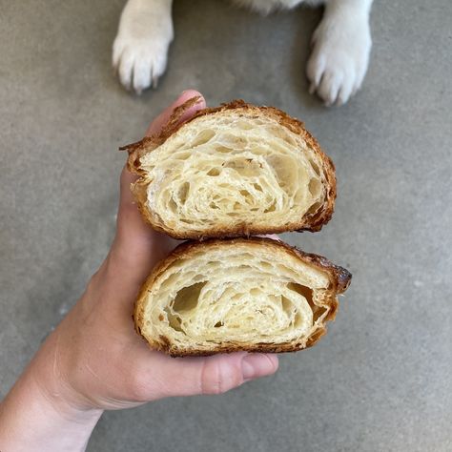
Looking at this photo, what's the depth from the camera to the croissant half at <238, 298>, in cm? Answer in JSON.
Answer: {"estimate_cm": 39.0}
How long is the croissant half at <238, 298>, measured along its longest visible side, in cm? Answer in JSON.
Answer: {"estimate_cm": 9.0}
